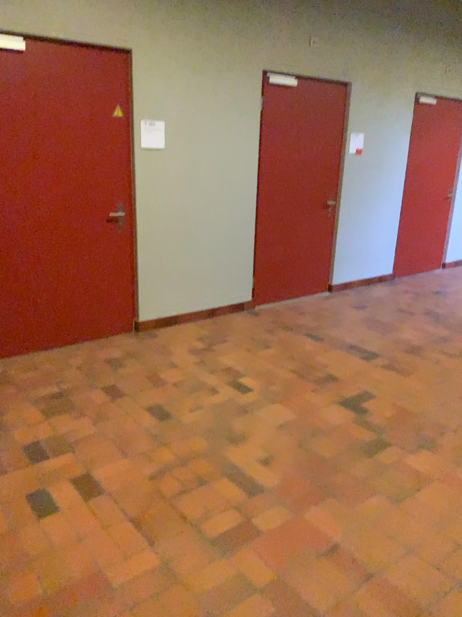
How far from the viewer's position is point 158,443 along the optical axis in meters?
2.71

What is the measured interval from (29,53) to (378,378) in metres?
3.22

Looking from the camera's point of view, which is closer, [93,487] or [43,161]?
[93,487]

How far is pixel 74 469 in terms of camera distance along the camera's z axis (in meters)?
2.47

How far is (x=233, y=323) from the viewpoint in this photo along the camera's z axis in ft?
15.0

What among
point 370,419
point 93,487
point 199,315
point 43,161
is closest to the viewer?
point 93,487

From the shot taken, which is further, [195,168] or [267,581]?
[195,168]

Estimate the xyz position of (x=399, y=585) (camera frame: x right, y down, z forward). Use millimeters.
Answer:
(617, 1033, 1874)

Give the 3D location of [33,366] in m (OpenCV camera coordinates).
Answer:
(-1.40, 0.46, 3.67)

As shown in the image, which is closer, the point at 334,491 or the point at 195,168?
the point at 334,491

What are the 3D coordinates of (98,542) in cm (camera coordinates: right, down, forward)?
(-52, 95, 203)

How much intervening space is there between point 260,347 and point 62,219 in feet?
5.86

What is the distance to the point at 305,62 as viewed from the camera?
15.6ft

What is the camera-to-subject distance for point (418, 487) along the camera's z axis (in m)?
2.43

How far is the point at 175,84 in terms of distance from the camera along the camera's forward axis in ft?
13.3

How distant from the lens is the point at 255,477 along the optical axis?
245 centimetres

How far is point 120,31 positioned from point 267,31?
1.40 metres

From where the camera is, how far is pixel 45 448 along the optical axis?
104 inches

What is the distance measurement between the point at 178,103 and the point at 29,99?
3.82 ft

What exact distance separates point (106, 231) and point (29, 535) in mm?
2472

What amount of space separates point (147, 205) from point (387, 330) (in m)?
2.29

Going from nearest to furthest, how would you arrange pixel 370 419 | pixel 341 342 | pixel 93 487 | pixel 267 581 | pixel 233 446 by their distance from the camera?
pixel 267 581 → pixel 93 487 → pixel 233 446 → pixel 370 419 → pixel 341 342

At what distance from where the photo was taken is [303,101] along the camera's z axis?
4.89m
